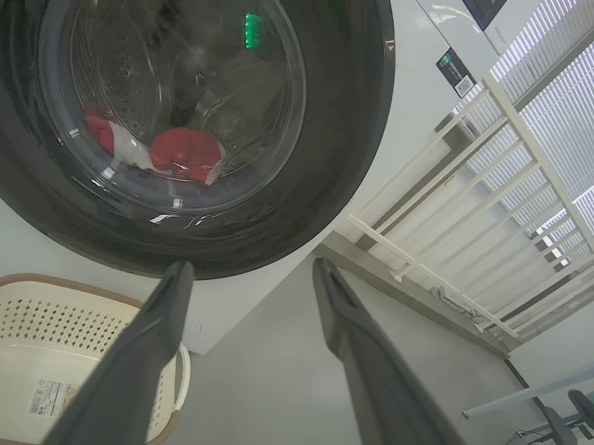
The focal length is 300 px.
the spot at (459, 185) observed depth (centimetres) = 180.7
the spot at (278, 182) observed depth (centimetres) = 41.3
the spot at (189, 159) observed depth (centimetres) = 47.3
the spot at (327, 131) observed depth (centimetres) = 37.7
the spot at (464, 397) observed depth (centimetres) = 157.6
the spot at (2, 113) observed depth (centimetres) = 29.3
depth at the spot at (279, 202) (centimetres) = 41.9
